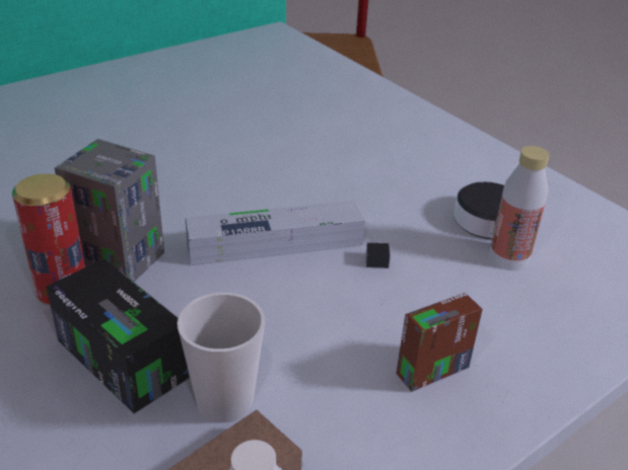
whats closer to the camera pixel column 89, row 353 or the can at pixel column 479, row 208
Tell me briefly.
The nearer one is pixel column 89, row 353.
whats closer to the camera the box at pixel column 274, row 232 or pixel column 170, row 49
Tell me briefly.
The nearer one is the box at pixel column 274, row 232.
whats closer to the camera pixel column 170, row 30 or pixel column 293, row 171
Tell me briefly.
The nearer one is pixel column 293, row 171.
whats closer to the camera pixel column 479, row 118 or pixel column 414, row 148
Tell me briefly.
The nearer one is pixel column 414, row 148.
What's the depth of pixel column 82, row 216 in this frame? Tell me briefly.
Roughly 78 cm from the viewpoint.
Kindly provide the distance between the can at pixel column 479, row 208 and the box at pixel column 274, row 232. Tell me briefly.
It comes to 25 cm.
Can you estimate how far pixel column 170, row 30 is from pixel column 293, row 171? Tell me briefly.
Roughly 46 cm in a straight line.
